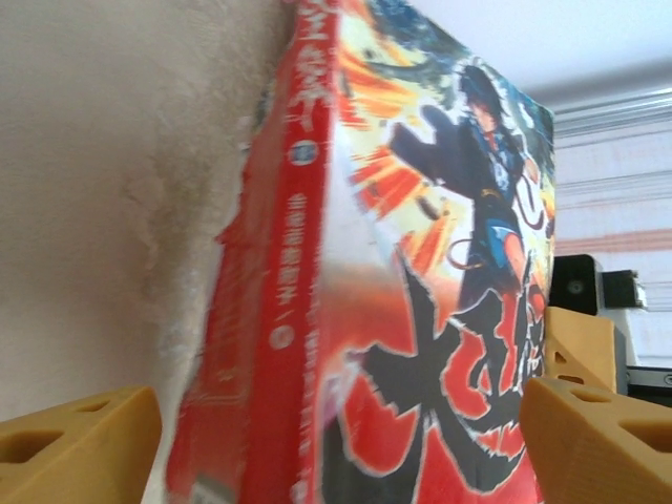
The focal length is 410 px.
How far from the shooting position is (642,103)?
0.72 meters

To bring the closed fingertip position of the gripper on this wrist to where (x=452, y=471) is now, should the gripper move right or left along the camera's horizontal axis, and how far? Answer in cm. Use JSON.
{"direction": "right", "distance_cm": 3.3}

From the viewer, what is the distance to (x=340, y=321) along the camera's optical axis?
0.10 meters

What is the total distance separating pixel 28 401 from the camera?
0.15 meters

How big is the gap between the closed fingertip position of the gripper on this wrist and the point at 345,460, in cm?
1.4

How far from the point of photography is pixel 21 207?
6.05 inches

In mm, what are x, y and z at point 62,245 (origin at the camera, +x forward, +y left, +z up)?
(167, 111, 2)

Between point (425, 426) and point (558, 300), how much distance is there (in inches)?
7.24

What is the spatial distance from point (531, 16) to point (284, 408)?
703mm

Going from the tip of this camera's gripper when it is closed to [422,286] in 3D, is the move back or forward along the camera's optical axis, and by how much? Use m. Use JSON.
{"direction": "forward", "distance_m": 0.029}

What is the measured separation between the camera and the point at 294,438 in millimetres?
87

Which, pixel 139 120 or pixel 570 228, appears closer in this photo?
pixel 139 120

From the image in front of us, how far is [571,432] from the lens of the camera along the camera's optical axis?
0.07 meters

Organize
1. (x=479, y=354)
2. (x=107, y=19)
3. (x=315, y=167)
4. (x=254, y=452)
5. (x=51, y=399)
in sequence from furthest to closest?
(x=107, y=19)
(x=51, y=399)
(x=479, y=354)
(x=315, y=167)
(x=254, y=452)

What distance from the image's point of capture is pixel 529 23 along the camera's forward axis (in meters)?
0.61

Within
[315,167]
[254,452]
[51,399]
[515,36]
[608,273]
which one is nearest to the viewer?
[254,452]

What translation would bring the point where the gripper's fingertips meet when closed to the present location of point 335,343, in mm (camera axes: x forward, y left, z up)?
(6, 0, 11)

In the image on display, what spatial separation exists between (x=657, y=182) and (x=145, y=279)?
0.83 m

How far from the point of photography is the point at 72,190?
173mm

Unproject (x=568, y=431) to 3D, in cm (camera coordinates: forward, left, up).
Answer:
(7.5, -4.4, -3.4)

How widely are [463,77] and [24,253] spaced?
187 millimetres

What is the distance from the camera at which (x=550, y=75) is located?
730 mm

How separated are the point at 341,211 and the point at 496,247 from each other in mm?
74

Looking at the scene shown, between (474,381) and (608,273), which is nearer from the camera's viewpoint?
(474,381)

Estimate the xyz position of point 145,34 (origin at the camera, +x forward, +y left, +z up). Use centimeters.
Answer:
(21.8, 10.0, 11.6)

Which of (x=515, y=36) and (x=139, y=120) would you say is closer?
(x=139, y=120)

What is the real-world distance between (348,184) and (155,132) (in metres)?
0.15
